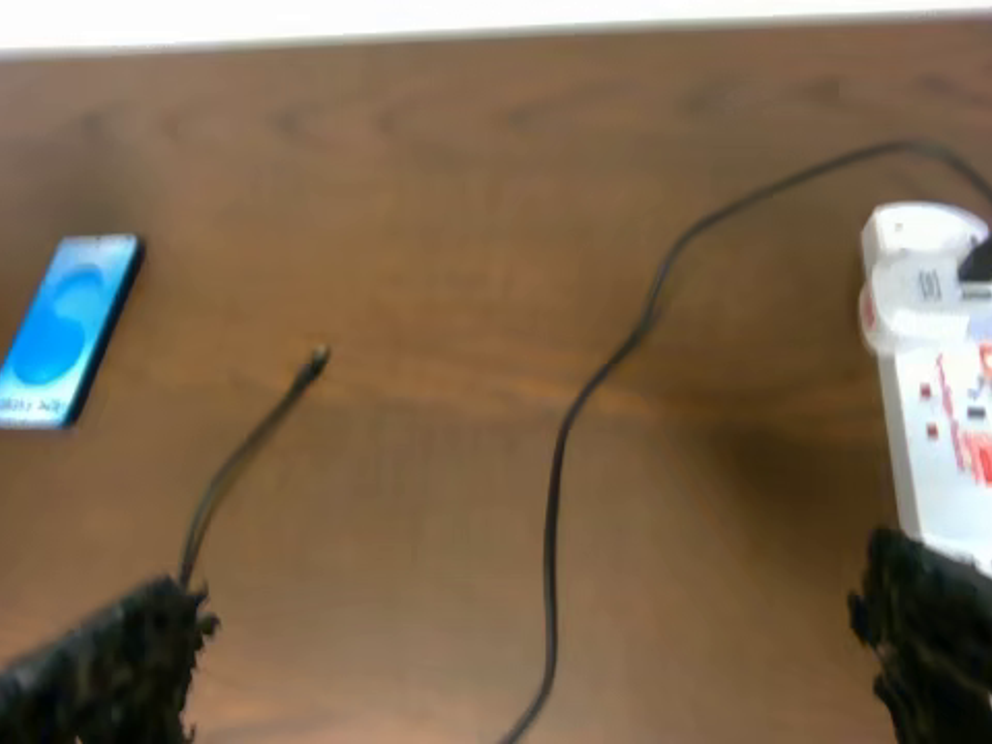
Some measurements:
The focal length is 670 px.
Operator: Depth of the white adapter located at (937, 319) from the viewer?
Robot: 332 millimeters or so.
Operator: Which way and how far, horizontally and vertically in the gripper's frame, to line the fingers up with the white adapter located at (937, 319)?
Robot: Move the gripper 215 millimeters right and 44 millimeters down.
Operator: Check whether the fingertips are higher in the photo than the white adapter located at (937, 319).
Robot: No.
